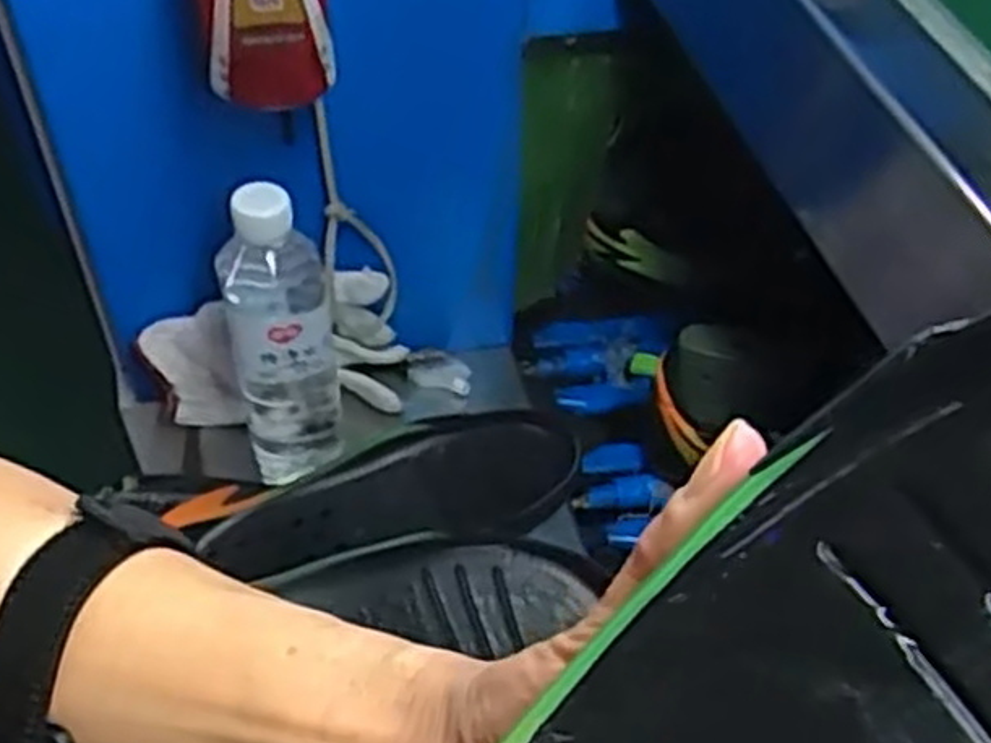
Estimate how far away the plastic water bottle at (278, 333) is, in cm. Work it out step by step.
Endpoints: (251, 181), (309, 473)
True size ≈ 18.2 cm
Size in the image = √((309 - 251)² + (473 - 181)²) = 298 px
Focal length ≈ 1120 px
Depth = focal length × true size / size in the image = 1120 × 18.2 / 298 = 68.4 cm
